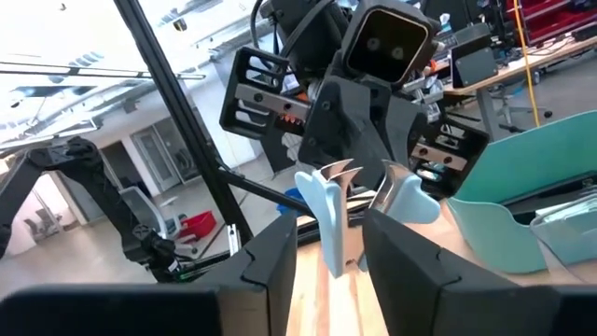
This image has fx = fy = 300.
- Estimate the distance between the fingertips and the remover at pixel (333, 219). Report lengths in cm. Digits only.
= 1.0
